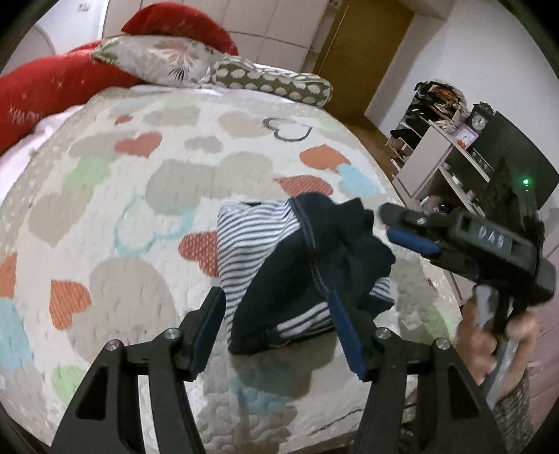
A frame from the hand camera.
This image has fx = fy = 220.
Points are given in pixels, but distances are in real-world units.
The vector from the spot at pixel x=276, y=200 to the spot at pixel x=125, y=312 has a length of 0.225 m.
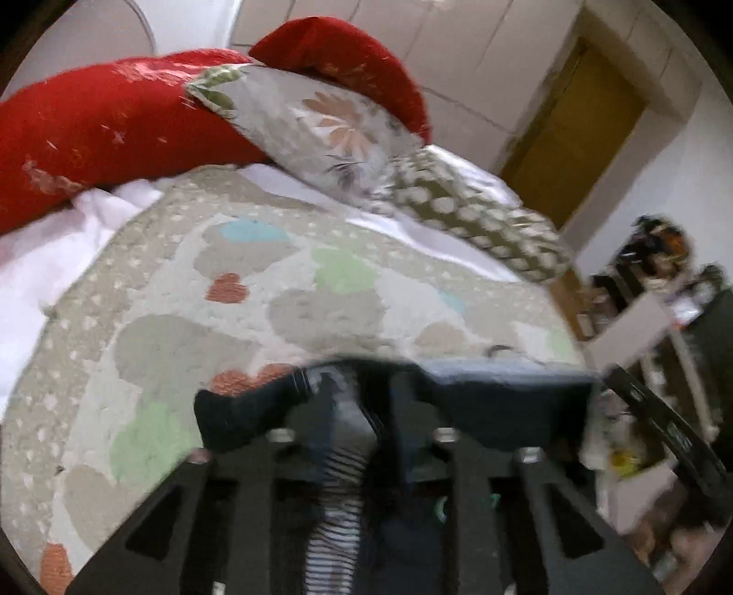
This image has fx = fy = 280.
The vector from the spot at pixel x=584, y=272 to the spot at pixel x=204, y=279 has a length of 2.808 m.
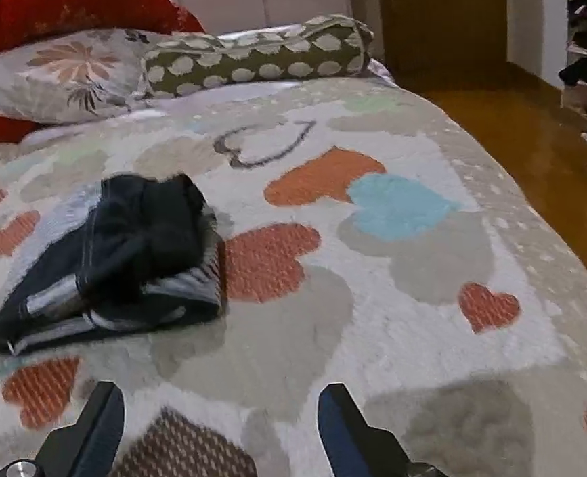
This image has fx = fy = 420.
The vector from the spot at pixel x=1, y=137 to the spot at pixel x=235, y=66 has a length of 0.462 m.
